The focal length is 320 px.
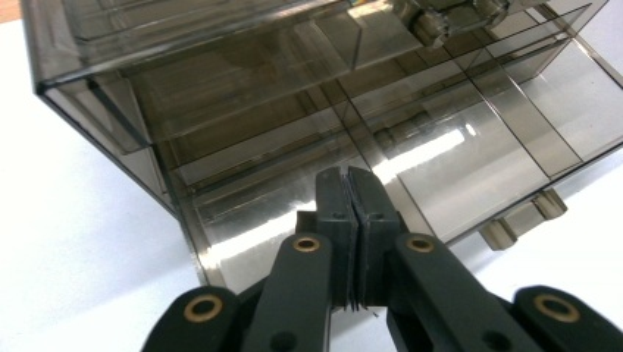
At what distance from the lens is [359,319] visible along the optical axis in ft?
0.47

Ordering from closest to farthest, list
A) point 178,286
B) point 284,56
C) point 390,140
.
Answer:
point 284,56
point 178,286
point 390,140

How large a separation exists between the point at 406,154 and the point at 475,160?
40 mm

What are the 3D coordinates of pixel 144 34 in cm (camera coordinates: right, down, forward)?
(-3.8, -3.2, 7.2)

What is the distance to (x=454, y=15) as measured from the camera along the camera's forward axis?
0.10 meters

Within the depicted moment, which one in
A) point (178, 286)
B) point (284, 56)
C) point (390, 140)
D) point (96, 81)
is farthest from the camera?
point (390, 140)

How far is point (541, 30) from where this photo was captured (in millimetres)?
164

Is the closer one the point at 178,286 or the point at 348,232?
the point at 348,232

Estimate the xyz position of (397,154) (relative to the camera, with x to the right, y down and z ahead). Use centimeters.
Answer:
(5.0, -1.2, 18.2)

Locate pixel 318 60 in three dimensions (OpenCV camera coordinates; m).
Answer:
(0.003, -0.036, 0.099)

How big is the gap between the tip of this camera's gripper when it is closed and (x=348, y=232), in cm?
3.4

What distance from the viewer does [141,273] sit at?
14.8 centimetres

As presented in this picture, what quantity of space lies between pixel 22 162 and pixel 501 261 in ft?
0.84

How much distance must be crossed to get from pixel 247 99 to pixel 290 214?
3.11 inches

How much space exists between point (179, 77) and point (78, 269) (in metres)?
0.12

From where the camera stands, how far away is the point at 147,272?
0.15 m

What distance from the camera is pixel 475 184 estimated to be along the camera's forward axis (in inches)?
6.94

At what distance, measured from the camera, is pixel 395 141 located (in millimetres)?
185

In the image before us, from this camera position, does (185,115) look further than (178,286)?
No

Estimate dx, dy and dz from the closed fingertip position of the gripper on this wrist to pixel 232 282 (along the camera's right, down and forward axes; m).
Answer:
(-0.047, 0.043, 0.036)

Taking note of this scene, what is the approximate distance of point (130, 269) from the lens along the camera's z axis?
0.486ft

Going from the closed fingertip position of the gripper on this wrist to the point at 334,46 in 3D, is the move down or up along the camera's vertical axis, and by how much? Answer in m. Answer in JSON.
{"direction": "up", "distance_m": 0.046}

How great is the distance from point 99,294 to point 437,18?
17.6cm

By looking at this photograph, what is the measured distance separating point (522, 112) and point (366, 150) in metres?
0.11

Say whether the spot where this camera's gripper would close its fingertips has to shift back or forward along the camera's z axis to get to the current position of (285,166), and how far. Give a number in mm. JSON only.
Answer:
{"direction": "forward", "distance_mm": 61}

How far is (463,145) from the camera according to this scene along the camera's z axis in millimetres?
187

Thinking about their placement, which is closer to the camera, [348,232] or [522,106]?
[348,232]
